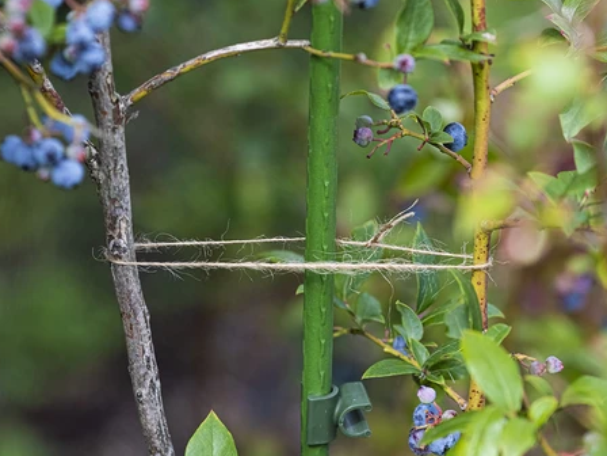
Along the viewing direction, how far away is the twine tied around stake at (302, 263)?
I'd say 20.4 inches.
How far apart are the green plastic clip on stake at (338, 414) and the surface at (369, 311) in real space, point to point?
It's about 2.1 inches.
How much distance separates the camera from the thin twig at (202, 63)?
19.8 inches from the camera.
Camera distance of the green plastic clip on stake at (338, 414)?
I'd say 22.2 inches.
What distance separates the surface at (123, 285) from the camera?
I'd estimate 20.7 inches.
